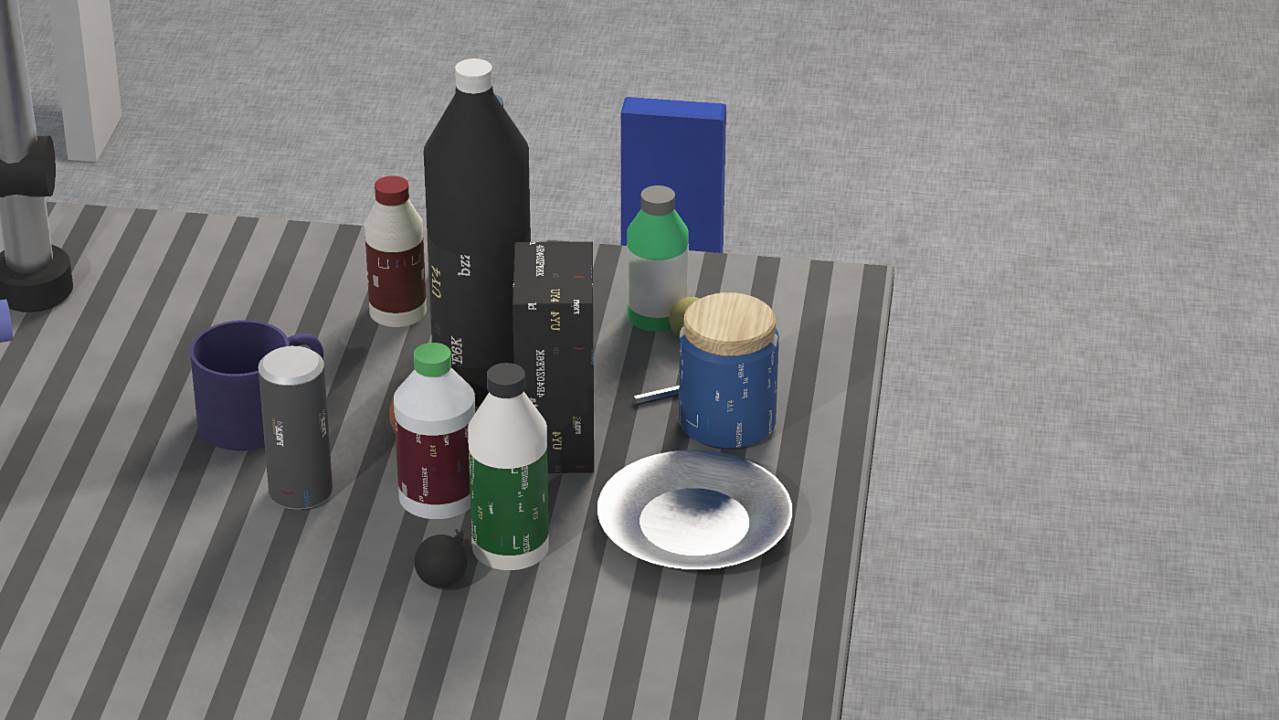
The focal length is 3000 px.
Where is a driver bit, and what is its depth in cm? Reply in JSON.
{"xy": [656, 396], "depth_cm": 261.0}
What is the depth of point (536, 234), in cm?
413.7
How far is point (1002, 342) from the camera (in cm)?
392.5
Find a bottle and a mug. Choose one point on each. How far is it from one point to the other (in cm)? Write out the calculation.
Bottle: at (475, 225), depth ≈ 250.0 cm
Mug: at (235, 379), depth ≈ 251.0 cm
Difference across the image ≈ 23.9 cm
Depth difference = 251.0 - 250.0 = 1.0 cm
Distance = sqrt(difference across the image^2 + depth difference^2) = sqrt(23.9^2 + 1.0^2) = 23.9 cm
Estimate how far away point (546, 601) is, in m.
2.388
